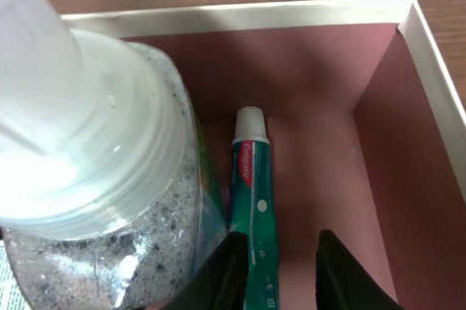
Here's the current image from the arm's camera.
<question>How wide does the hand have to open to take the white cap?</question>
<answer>~16 millimeters</answer>
